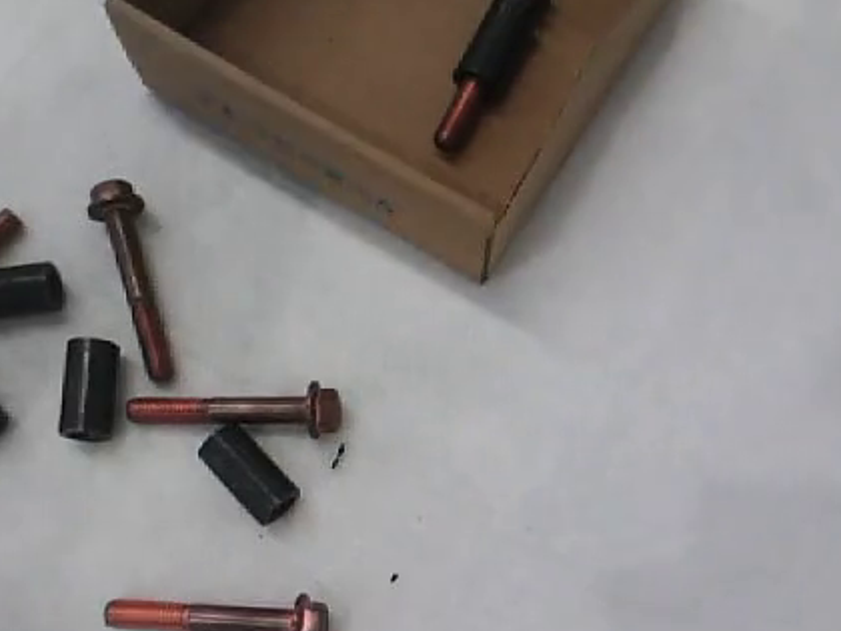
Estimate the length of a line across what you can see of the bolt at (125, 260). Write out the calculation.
True size ≈ 6.5 cm
Edges: (111, 182), (144, 365)
Apparent size = √((144 - 111)² + (365 - 182)²) = 186 px
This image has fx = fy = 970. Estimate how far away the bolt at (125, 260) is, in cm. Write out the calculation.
Distance = focal length · true size / apparent size = 970 · 6.5 / 186 = 33.9 cm
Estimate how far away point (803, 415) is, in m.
0.335
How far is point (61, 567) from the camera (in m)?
0.331
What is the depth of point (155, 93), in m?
0.362
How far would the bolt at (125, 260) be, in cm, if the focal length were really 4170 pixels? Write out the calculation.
Distance = focal length · true size / apparent size = 4170 · 6.5 / 186 = 145.7 cm
